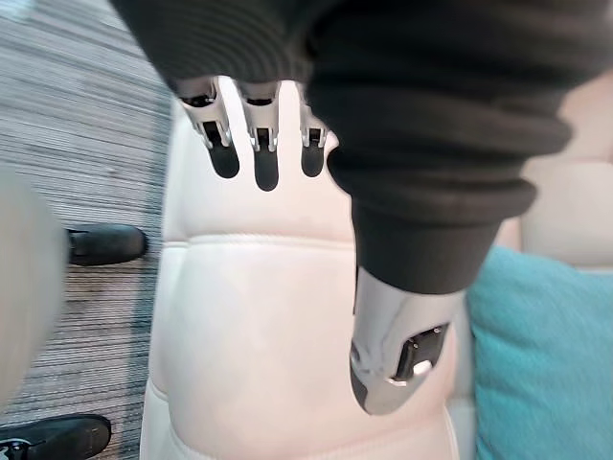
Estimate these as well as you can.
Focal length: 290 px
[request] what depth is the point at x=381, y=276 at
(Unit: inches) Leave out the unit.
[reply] 2.7
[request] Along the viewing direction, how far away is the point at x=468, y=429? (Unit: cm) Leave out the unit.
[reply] 32.0
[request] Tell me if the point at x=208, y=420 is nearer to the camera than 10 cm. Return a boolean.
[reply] false
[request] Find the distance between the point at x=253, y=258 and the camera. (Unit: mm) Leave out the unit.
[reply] 248
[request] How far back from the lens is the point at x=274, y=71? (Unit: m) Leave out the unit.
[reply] 0.068
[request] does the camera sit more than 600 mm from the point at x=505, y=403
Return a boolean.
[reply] false
